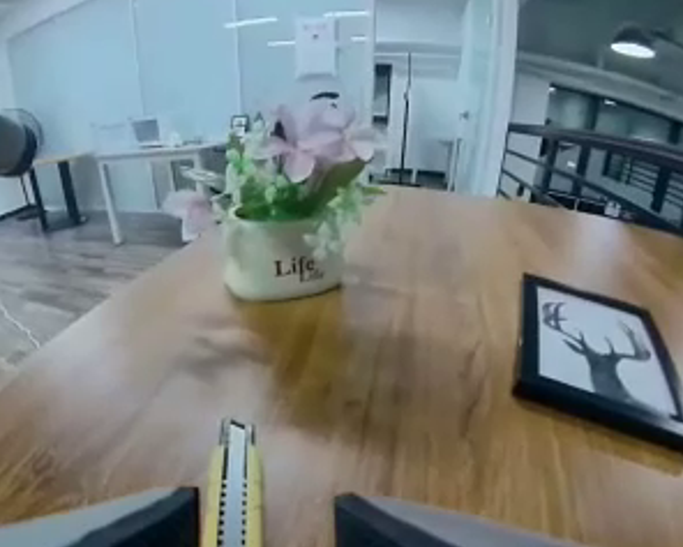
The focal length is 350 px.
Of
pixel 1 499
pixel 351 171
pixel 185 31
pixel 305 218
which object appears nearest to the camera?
pixel 1 499

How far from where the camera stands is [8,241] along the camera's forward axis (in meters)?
2.701

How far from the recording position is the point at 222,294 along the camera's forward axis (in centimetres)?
34.4

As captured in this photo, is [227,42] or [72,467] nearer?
[72,467]

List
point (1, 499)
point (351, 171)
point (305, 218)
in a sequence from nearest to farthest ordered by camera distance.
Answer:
1. point (1, 499)
2. point (351, 171)
3. point (305, 218)

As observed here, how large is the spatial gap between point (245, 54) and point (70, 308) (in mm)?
2524

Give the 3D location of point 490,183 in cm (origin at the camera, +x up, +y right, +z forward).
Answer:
(73.9, 121.8, 285.1)

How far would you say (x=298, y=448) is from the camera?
0.185 m

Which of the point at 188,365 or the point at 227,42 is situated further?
the point at 227,42

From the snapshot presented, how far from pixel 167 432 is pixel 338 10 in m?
3.241

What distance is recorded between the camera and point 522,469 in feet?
0.600

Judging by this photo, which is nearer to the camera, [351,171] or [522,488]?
[522,488]

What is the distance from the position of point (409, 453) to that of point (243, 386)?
119 mm

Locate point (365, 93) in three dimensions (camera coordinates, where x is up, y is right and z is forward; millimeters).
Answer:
(1465, 233, 2789)

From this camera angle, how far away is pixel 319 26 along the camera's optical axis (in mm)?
2616

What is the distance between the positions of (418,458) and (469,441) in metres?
0.037

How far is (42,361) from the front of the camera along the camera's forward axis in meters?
0.220

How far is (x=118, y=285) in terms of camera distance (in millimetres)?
1959

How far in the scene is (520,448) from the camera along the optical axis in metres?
0.196

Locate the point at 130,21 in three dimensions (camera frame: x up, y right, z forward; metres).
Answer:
(2.591, -1.914, 2.717)

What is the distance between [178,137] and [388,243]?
2506 millimetres

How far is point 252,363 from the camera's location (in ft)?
0.818

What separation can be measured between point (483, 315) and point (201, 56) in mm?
3478
